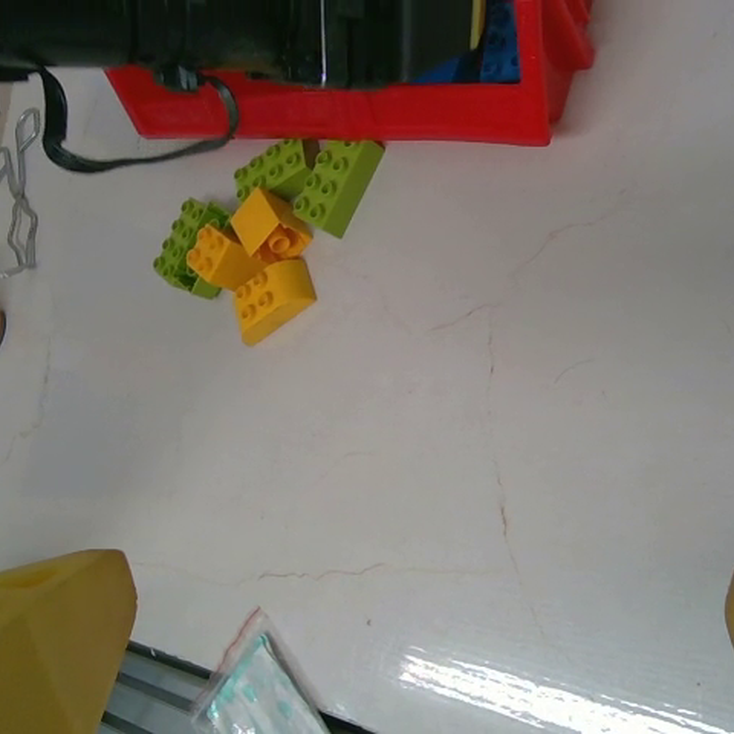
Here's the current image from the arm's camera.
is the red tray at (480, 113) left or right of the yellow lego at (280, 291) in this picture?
right
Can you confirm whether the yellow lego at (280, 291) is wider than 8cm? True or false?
false
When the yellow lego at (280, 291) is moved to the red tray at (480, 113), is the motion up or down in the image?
up
